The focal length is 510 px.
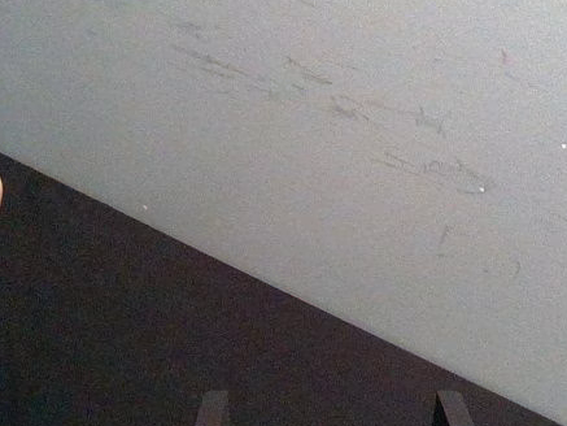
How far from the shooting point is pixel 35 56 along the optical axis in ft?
1.547

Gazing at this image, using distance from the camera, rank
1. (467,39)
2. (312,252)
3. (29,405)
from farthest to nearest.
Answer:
(312,252) → (467,39) → (29,405)

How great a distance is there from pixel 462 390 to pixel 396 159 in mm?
194

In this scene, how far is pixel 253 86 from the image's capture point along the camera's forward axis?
41.4cm

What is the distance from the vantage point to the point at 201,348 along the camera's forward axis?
1.154 feet

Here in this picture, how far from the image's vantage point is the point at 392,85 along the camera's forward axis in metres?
0.378

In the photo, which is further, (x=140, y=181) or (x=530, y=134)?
(x=140, y=181)

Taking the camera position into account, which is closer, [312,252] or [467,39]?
[467,39]

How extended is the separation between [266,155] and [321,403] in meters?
0.200

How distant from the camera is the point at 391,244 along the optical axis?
41.3 cm

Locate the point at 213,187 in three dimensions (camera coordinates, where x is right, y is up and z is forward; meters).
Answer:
(-0.060, 0.022, 0.452)

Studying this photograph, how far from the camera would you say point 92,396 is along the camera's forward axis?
0.294m

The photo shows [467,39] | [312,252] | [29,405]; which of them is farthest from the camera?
[312,252]

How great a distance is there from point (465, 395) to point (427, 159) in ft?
0.626

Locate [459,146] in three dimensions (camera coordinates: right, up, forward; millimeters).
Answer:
(130, 49, 374)

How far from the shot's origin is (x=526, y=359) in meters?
0.403

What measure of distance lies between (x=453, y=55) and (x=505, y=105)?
51 millimetres

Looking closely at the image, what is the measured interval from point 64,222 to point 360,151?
9.78 inches

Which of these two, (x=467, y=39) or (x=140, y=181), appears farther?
(x=140, y=181)

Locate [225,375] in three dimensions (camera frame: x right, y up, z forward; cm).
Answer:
(-3.9, -10.9, 33.7)

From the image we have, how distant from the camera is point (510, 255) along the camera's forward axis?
15.11 inches

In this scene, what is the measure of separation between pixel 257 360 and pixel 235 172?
0.163 metres

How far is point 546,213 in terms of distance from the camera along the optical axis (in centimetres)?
36.7
